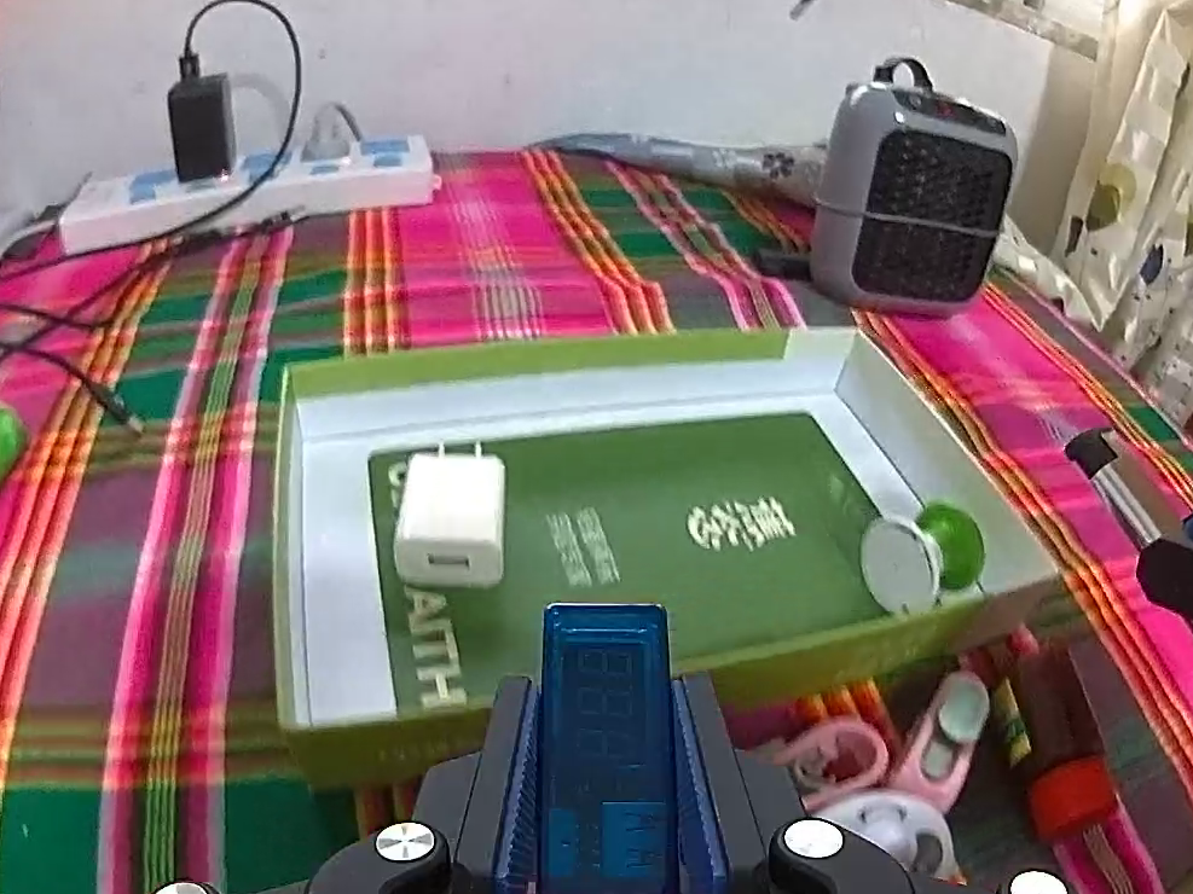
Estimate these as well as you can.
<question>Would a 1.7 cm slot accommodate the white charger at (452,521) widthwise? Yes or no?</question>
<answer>No.</answer>
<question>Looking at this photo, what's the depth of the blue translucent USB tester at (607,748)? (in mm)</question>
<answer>Around 110 mm.</answer>
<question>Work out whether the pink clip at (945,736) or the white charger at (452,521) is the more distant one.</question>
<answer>The white charger.</answer>
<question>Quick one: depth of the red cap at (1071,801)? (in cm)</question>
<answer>Around 17.0 cm.</answer>
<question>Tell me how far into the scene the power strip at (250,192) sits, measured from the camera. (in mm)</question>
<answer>Around 401 mm.</answer>
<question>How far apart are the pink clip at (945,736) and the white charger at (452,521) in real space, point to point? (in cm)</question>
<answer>Around 15.9 cm.</answer>
